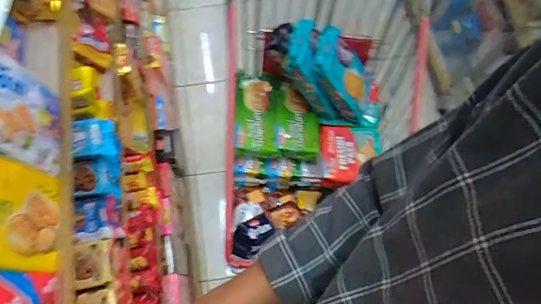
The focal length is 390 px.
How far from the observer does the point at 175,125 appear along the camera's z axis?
1381 mm

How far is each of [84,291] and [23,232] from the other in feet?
0.725

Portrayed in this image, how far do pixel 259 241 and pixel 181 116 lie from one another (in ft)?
2.692

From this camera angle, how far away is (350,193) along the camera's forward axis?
1.361ft

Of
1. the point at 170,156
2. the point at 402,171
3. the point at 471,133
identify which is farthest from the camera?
the point at 170,156

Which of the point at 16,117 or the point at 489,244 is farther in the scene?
the point at 16,117

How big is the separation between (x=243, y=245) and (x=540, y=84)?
2.127 ft

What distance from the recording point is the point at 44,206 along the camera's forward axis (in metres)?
0.456

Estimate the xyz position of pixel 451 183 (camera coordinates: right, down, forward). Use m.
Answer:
(0.120, 0.021, 0.268)

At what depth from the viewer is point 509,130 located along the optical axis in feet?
0.785

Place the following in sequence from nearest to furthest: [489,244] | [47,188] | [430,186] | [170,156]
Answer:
[489,244], [430,186], [47,188], [170,156]

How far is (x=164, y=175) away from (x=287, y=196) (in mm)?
377

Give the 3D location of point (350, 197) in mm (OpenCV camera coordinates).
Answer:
(83, 47, 413)

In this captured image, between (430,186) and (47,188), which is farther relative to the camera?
(47,188)

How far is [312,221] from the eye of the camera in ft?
1.377

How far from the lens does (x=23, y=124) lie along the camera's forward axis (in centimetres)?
43.0

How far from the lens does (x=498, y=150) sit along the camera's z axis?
0.245 meters

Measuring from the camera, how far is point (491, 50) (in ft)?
4.639

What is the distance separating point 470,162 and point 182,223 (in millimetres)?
1124

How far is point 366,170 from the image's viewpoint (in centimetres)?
43.4

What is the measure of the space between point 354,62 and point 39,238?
71.5 cm

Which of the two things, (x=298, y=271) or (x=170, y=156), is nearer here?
(x=298, y=271)

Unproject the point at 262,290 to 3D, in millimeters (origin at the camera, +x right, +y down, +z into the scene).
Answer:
(-9, 146, 409)
